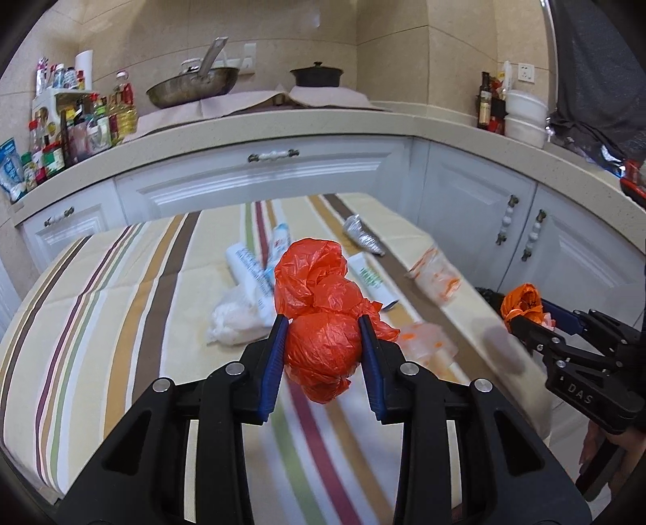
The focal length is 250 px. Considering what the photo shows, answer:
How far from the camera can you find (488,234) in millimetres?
500

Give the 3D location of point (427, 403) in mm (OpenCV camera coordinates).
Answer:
(30, 42, 60)

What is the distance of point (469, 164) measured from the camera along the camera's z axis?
50.1 cm

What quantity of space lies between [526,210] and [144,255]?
722 mm

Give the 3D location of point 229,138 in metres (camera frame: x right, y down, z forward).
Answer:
(-0.202, -0.263, 0.462)

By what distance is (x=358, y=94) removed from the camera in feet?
2.25

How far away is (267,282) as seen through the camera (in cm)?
24.4

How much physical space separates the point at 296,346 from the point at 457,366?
16.1cm

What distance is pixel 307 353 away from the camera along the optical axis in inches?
3.94

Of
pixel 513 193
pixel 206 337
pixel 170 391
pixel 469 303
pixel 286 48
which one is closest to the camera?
pixel 170 391

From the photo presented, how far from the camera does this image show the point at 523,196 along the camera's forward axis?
0.38 m

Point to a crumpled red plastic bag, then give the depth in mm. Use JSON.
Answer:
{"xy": [319, 323], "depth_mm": 107}

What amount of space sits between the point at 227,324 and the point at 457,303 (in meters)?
0.23

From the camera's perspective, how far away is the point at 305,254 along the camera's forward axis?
5.64 inches

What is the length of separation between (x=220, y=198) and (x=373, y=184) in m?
0.42

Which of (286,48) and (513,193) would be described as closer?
(513,193)

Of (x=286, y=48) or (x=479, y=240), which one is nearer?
(x=479, y=240)

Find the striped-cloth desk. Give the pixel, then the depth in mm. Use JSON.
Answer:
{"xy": [120, 307], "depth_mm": 233}

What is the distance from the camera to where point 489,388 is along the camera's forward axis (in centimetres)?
6.1
